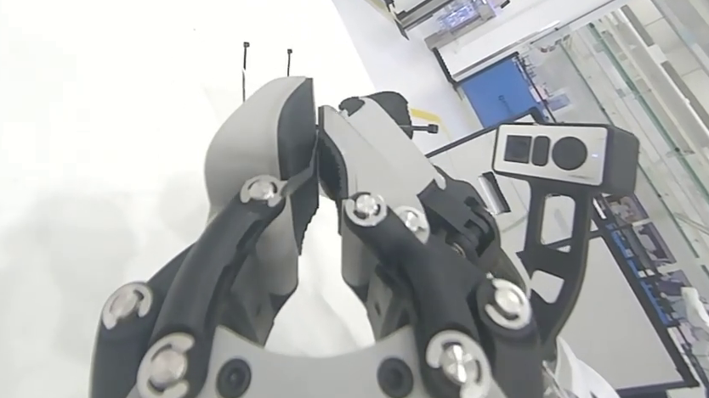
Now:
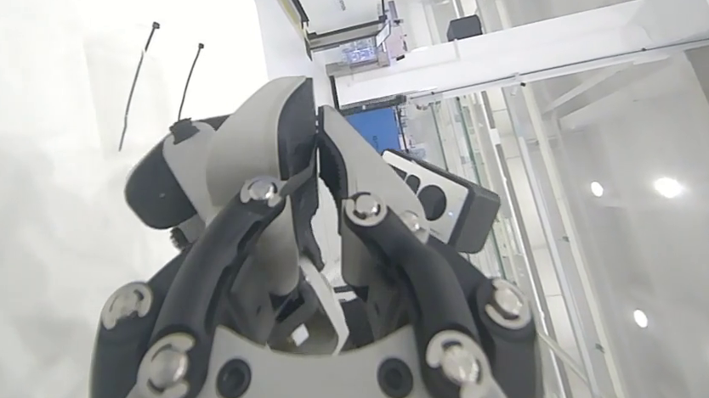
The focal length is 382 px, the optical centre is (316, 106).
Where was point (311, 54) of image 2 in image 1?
[406, 33]
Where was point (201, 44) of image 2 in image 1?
[289, 49]
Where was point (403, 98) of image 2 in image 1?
[521, 46]
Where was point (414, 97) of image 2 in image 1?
[534, 40]
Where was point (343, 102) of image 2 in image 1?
[454, 71]
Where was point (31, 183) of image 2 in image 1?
[189, 195]
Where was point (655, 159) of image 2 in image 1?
out of view
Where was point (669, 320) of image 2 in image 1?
out of view
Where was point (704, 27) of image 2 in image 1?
out of view
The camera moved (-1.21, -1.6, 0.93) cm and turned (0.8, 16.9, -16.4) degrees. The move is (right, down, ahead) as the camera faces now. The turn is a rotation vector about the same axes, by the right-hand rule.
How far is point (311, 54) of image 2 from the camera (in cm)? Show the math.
Same point in image 1: (406, 33)
Lens distortion: small
With the camera's turn undone = (406, 33) rotated by (-0.8, -16.9, 16.4) degrees = (309, 52)
Parallax in x = 309 - 311 = -2 px, too small to triangulate
Estimated depth ≈ 416.9 cm
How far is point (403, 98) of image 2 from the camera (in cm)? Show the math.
Same point in image 1: (521, 46)
Lens distortion: small
With the camera's turn undone = (521, 46) rotated by (-0.8, -16.9, 16.4) degrees = (400, 96)
Parallax in x = 400 - 403 = -3 px, too small to triangulate
Estimated depth ≈ 402.2 cm
